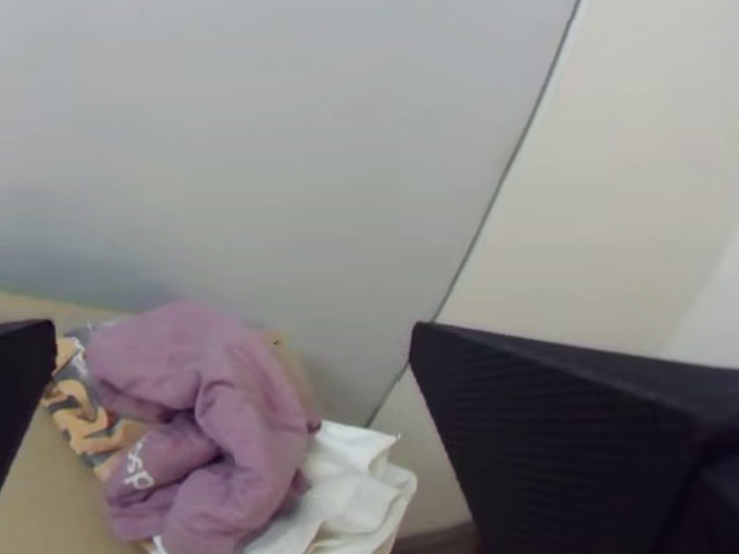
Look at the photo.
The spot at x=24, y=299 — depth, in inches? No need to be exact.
19 in, roughly.
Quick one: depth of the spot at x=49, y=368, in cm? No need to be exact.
10 cm, roughly.
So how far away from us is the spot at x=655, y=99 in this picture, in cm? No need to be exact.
It's about 84 cm away.
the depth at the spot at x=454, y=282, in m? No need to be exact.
Somewhere near 0.85 m.
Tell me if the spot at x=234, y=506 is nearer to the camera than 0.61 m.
Yes.
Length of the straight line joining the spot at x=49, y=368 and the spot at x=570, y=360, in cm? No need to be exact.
9 cm
